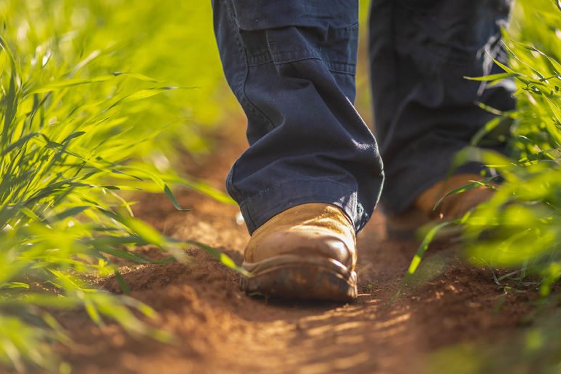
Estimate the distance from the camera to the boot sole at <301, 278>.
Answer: Approximately 38.8 inches
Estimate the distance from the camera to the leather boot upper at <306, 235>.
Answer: Approximately 39.4 inches
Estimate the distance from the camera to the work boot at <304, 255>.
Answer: Approximately 39.0 inches
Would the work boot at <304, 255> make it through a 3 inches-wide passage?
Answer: No
